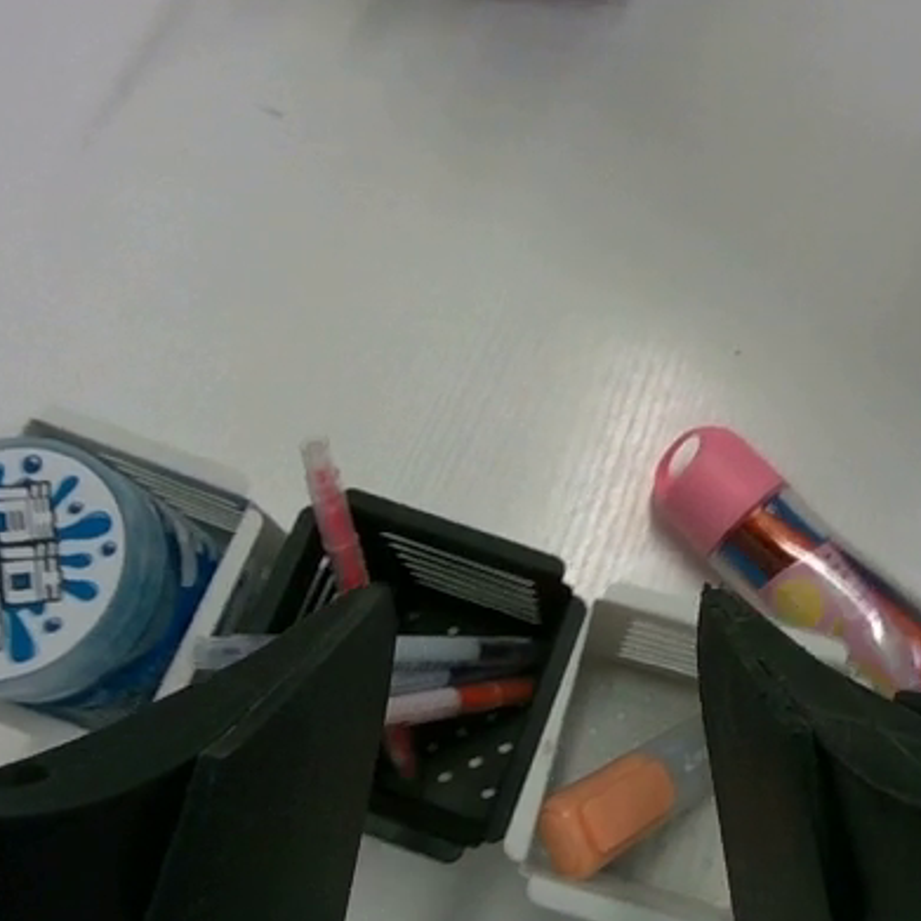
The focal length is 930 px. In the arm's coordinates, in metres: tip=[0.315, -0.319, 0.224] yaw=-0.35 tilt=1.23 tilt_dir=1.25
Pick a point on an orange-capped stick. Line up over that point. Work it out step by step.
Orange-capped stick: pixel (615, 820)
Going straight down, the gripper lands at: (607, 738)
Offset right in the picture ≈ 0.007 m
Offset up in the picture ≈ -0.030 m
Picture right, in the arm's axes = (cos(yaw), sin(yaw)) = (cos(-0.35), sin(-0.35)) = (0.939, -0.343)
Picture up, in the arm's axes = (-sin(yaw), cos(yaw)) = (0.343, 0.939)
Move = offset right * picture right + offset up * picture up = 0.007 * (0.939, -0.343) + (-0.030) * (0.343, 0.939) = (-0.004, -0.031) m
Goal = tip + move = (0.315, -0.319) + (-0.004, -0.031) = (0.311, -0.350) m
Length of the move = sqrt((-0.004)^2 + (-0.031)^2) = 0.031 m
Lined up before the move (within 0.02 m)? 0.031 >= 0.02, so no
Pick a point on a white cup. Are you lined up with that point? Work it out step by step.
White cup: pixel (641, 627)
Going straight down, the gripper lands at: (607, 738)
Offset right in the picture ≈ 0.015 m
Offset up in the picture ≈ 0.026 m
Picture right, in the arm's axes = (cos(yaw), sin(yaw)) = (cos(-0.35), sin(-0.35)) = (0.939, -0.343)
Picture up, in the arm's axes = (-sin(yaw), cos(yaw)) = (0.343, 0.939)
Move = offset right * picture right + offset up * picture up = 0.015 * (0.939, -0.343) + 0.026 * (0.343, 0.939) = (0.023, 0.019) m
Goal = tip + move = (0.315, -0.319) + (0.023, 0.019) = (0.338, -0.300) m
Length of the move = sqrt(0.023^2 + 0.019^2) = 0.030 m
Lined up (within 0.02 m)? 0.030 >= 0.02, so no
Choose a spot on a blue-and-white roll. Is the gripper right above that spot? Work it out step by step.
Blue-and-white roll: pixel (20, 573)
Going straight down, the gripper lands at: (607, 738)
Offset right in the picture ≈ -0.133 m
Offset up in the picture ≈ 0.026 m
Picture right, in the arm's axes = (cos(yaw), sin(yaw)) = (cos(-0.35), sin(-0.35)) = (0.939, -0.343)
Picture up, in the arm's axes = (-sin(yaw), cos(yaw)) = (0.343, 0.939)
Move = offset right * picture right + offset up * picture up = -0.133 * (0.939, -0.343) + 0.026 * (0.343, 0.939) = (-0.116, 0.070) m
Goal = tip + move = (0.315, -0.319) + (-0.116, 0.070) = (0.199, -0.249) m
Length of the move = sqrt((-0.116)^2 + 0.070^2) = 0.135 m
Lined up (within 0.02 m)? 0.135 >= 0.02, so no
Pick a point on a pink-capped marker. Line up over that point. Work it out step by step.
Pink-capped marker: pixel (806, 561)
Going straight down, the gripper lands at: (607, 738)
Offset right in the picture ≈ 0.074 m
Offset up in the picture ≈ 0.057 m
Picture right, in the arm's axes = (cos(yaw), sin(yaw)) = (cos(-0.35), sin(-0.35)) = (0.939, -0.343)
Picture up, in the arm's axes = (-sin(yaw), cos(yaw)) = (0.343, 0.939)
Move = offset right * picture right + offset up * picture up = 0.074 * (0.939, -0.343) + 0.057 * (0.343, 0.939) = (0.089, 0.028) m
Goal = tip + move = (0.315, -0.319) + (0.089, 0.028) = (0.404, -0.291) m
Length of the move = sqrt(0.089^2 + 0.028^2) = 0.093 m
Lined up before the move (within 0.02 m)? 0.093 >= 0.02, so no
